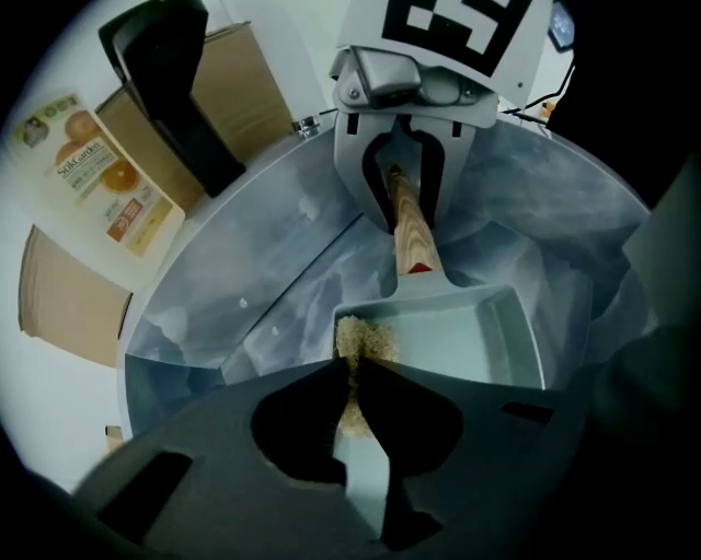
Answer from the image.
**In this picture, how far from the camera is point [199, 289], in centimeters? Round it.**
The depth is 12 centimeters.

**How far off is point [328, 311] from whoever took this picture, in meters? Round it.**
Estimated at 0.19 meters.

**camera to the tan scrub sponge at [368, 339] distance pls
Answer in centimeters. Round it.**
Looks like 12 centimeters.

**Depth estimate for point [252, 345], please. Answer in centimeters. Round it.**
The depth is 19 centimeters.

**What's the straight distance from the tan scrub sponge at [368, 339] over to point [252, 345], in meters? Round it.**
Roughly 0.17 meters.

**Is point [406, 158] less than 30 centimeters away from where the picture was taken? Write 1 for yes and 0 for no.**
1

